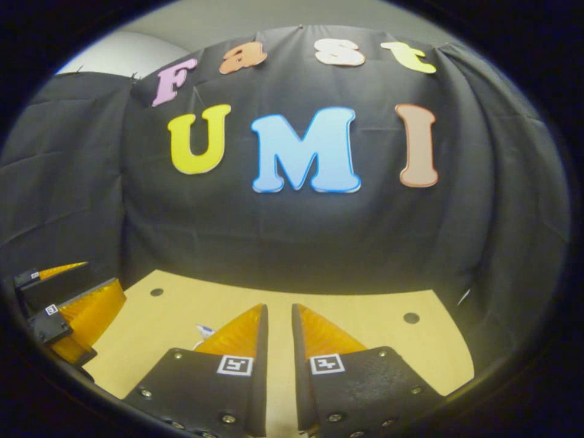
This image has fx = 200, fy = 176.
Of the two, the table seen at (x=377, y=331) and the spot at pixel (x=278, y=245), the farther is the spot at pixel (x=278, y=245).
Going straight from the spot at pixel (x=249, y=368) to the table seen at (x=377, y=331) covers 51.6 centimetres.
Measured from the camera, the farther of the spot at pixel (x=249, y=368) and the spot at pixel (x=357, y=122) is the spot at pixel (x=357, y=122).
The spot at pixel (x=174, y=264) is at a depth of 71.5 centimetres.
The estimated depth of the spot at pixel (x=382, y=114) from the camera is 49.3 centimetres.
